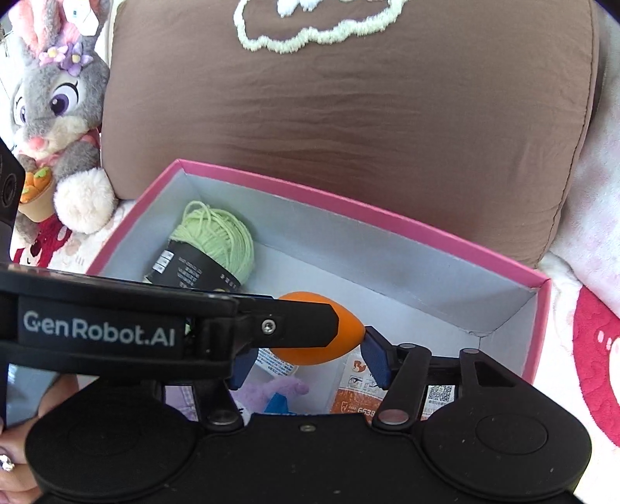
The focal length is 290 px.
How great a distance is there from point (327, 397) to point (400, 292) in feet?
0.312

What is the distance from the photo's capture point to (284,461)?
0.148 feet

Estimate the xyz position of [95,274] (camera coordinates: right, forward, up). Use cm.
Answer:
(-17.2, 18.9, -0.4)

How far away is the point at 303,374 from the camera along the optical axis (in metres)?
0.198

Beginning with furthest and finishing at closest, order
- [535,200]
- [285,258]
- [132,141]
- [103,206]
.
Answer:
[103,206] → [132,141] → [285,258] → [535,200]

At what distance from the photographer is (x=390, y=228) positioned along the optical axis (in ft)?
0.493

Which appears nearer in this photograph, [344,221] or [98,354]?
[98,354]

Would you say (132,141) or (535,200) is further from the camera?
(132,141)

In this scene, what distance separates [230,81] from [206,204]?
11.2 centimetres

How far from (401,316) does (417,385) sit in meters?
0.157

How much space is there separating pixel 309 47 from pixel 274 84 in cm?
4.0

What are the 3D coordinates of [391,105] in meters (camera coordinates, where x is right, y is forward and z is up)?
(0.052, 0.152, 0.100)

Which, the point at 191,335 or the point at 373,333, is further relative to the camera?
the point at 373,333

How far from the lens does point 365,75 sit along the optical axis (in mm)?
146

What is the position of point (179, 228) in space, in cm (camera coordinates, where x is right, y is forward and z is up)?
(-10.9, 22.7, 3.4)

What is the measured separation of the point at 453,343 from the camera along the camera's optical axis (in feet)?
0.649

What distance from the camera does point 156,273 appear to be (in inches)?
8.19

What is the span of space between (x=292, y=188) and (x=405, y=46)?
0.372 ft

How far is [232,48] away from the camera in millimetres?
178

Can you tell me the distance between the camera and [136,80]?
25.7cm

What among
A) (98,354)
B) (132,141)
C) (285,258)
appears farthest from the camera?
(132,141)

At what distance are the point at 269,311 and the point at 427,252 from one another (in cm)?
9.8

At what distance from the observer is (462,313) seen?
0.182m
